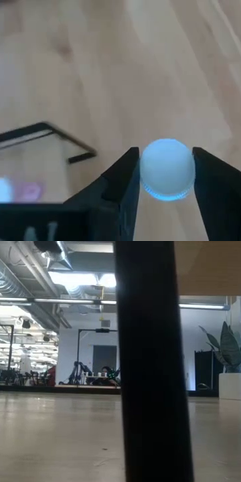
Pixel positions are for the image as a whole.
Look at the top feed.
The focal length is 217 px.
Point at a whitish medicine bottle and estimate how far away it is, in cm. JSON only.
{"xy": [166, 167], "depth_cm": 9.6}
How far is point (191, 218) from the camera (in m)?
0.359
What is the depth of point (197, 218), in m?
0.358
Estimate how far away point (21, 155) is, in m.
0.259
